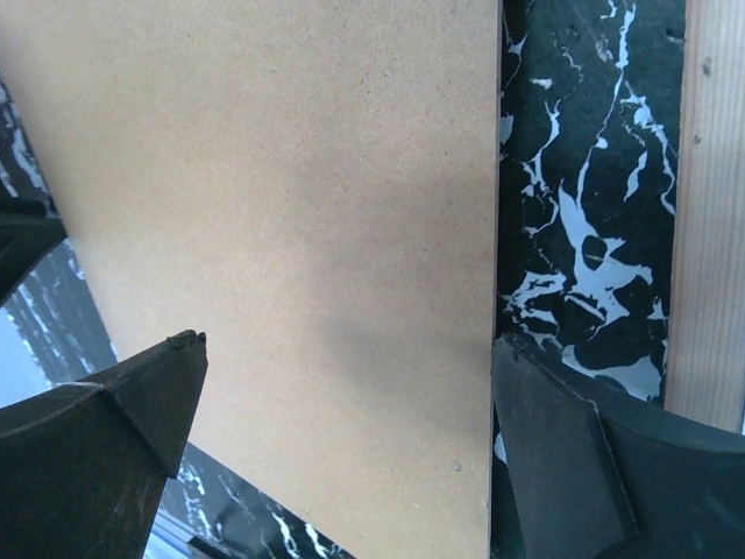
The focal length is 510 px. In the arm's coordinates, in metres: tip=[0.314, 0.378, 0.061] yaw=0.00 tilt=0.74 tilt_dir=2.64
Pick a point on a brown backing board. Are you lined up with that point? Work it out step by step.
Brown backing board: at (744, 34)
Going straight down, the gripper lands at: (413, 291)
Gap right in the image ≈ 0.070 m
Gap up in the image ≈ 0.085 m
Image right, in the arm's axes = (cos(yaw), sin(yaw)) = (cos(0.00), sin(0.00)) = (1.000, 0.000)
Image up, in the arm's axes = (-sin(yaw), cos(yaw)) = (0.000, 1.000)
Move = gap right · image right + gap up · image up = 0.070 · (1.000, 0.000) + 0.085 · (0.000, 1.000) = (0.070, 0.085) m
Goal = tip + move = (0.314, 0.378) + (0.070, 0.085) = (0.384, 0.463) m
Distance to move = √(0.070² + 0.085²) = 0.110 m
Lined up (within 0.02 m)? 0.110 ≥ 0.02, so no
